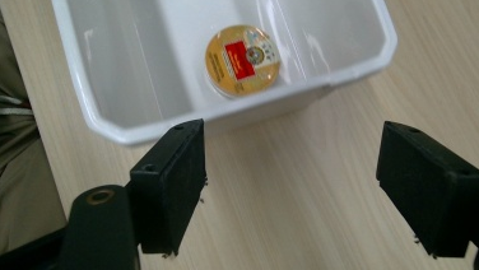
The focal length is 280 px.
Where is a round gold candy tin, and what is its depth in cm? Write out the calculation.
Location: (241, 56)
Edges: (206, 68), (277, 51)
Apparent span = √((277 - 206)² + (68 - 51)²) = 73 px
Physical span ≈ 6.7 cm
Distance = focal length × physical span / apparent span = 280 × 6.7 / 73 = 25.7 cm
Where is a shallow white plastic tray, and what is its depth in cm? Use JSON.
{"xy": [142, 13], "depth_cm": 28.4}
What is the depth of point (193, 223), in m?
0.252
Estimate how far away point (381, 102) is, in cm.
30.3
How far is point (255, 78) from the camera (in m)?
0.252
